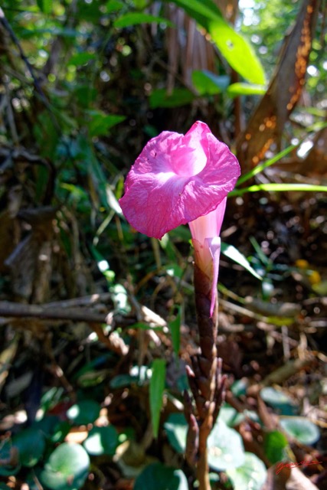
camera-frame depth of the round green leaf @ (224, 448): 38cm.
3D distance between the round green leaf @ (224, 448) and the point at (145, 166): 21cm.
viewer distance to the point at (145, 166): 28cm.
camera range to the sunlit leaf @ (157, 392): 36cm.
